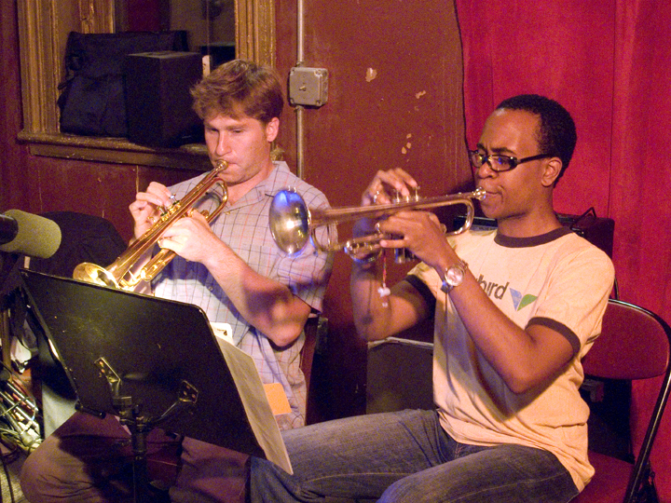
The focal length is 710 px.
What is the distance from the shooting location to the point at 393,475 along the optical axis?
6.09 feet

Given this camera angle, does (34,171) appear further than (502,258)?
Yes

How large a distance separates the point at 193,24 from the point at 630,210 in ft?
7.85

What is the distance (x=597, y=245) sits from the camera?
2.29m

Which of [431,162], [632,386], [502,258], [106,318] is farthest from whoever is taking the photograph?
[431,162]

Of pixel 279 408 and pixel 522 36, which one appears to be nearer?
pixel 279 408

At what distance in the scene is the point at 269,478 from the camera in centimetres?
183

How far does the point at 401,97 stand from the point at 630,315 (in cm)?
134

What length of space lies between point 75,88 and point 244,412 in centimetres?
273

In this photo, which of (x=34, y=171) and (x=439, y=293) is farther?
(x=34, y=171)

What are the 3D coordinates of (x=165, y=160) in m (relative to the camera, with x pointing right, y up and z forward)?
(-0.82, 0.44, 3.43)

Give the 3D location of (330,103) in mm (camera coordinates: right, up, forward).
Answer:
(-22, 639, 3084)

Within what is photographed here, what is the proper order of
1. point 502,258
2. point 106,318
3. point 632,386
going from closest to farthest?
point 106,318 < point 502,258 < point 632,386

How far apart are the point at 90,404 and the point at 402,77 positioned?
1.78 metres

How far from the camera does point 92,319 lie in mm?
1643

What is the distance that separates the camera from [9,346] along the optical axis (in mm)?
3873

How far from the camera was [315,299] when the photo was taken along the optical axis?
219cm

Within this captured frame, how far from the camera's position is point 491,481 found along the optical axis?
1627 mm

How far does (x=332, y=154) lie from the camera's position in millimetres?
3123

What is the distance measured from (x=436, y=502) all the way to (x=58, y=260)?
171 cm

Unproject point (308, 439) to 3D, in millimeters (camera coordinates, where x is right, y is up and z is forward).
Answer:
(-71, -500, 1897)

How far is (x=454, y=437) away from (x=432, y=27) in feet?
5.44

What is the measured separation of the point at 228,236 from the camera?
2299mm
